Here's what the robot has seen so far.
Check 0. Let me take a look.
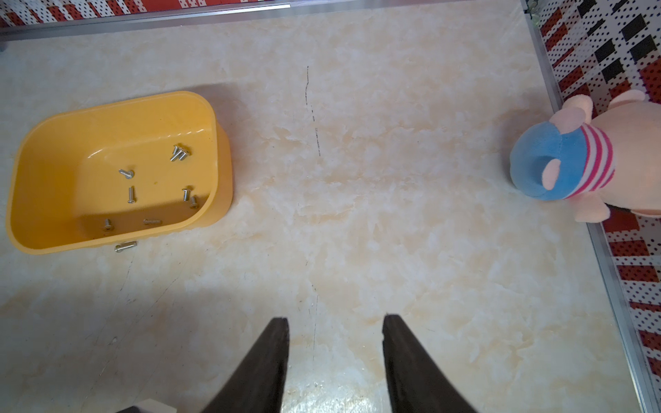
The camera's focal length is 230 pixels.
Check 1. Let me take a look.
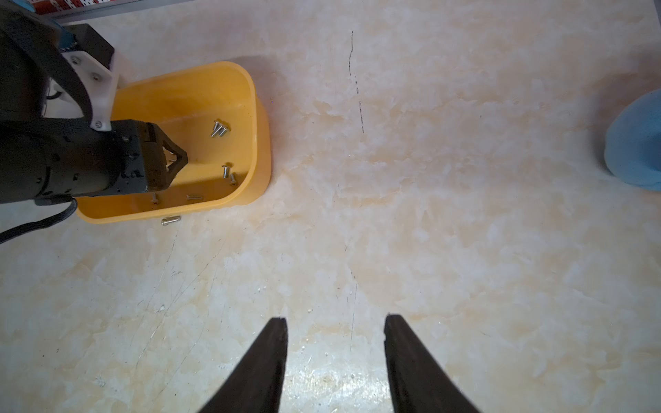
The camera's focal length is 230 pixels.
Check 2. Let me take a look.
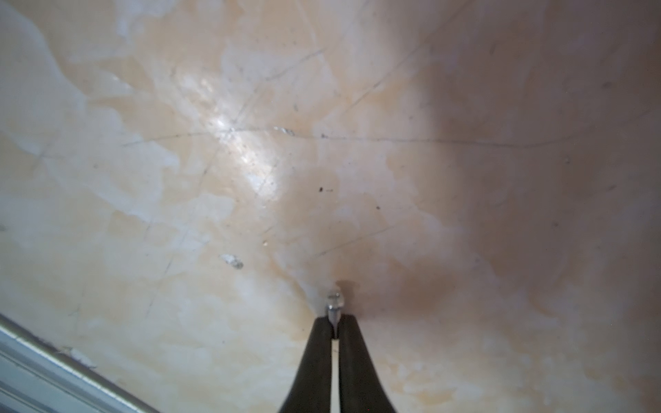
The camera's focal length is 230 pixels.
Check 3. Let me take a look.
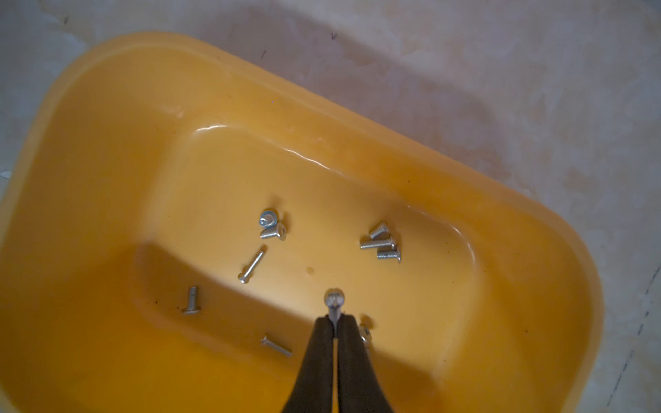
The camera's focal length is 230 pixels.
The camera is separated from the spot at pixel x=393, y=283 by 16 centimetres.
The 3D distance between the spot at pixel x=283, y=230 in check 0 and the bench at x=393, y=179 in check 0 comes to 17 centimetres.
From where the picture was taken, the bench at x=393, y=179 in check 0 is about 33 centimetres away.
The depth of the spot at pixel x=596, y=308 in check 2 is 10 centimetres.
